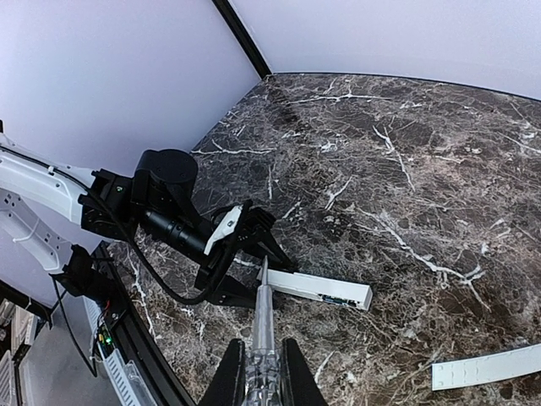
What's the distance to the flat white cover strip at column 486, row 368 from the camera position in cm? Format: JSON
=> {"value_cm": 19.9}
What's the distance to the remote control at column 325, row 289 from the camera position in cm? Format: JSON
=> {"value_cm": 32.4}
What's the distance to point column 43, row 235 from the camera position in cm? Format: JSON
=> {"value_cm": 41.1}
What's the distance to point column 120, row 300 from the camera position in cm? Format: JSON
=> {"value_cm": 52.5}
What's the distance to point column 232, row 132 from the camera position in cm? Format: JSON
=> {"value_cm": 72.0}
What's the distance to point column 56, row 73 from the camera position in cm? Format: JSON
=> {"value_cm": 52.1}
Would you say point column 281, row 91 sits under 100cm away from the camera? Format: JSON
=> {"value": true}
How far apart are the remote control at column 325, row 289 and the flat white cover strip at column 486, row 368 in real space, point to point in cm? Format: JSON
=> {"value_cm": 20.8}
